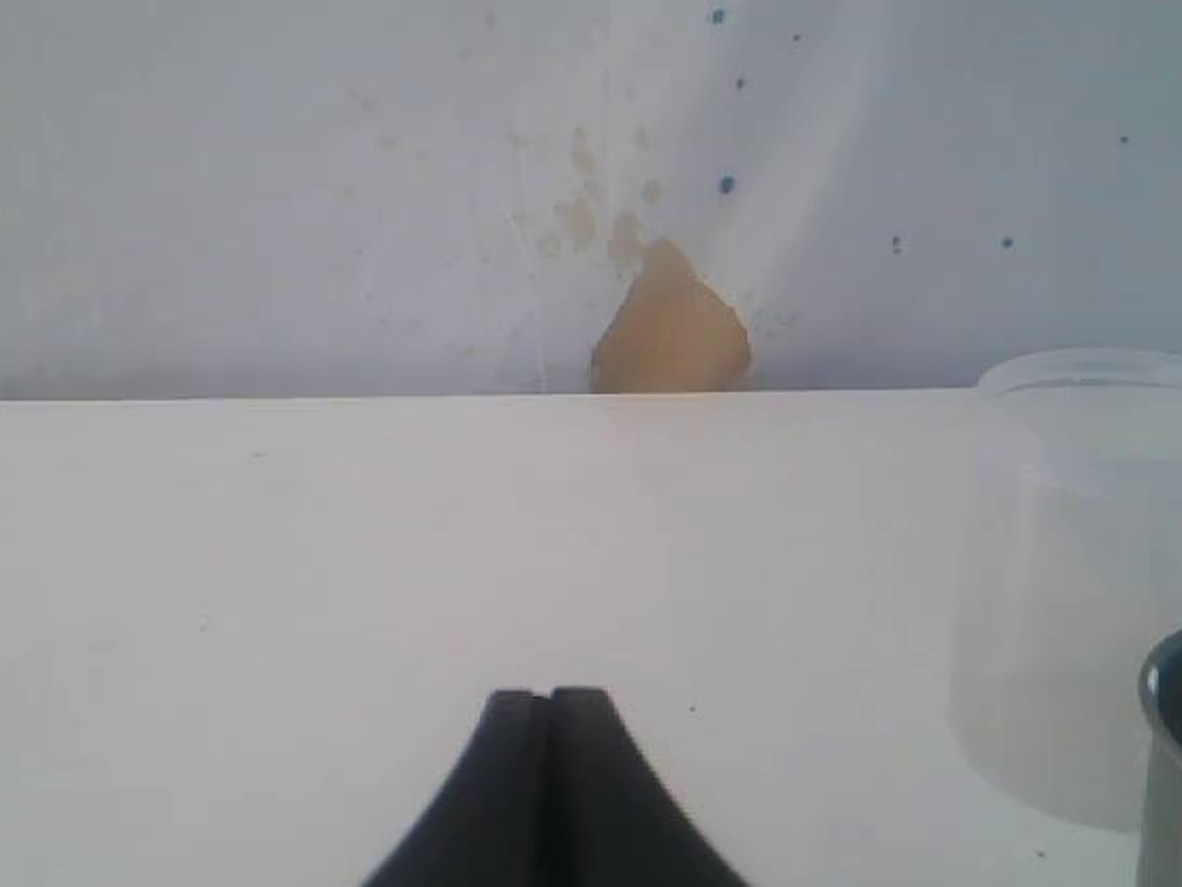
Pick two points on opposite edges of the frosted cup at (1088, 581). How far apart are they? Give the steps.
Actual size ~ 16.6 cm
Edge pixels: (1063, 817), (1113, 350)
Size in the image = sqrt((1113 - 1063)**2 + (817 - 350)**2) = 470 px
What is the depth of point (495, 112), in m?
0.677
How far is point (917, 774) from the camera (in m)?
0.385
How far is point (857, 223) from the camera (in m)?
0.697
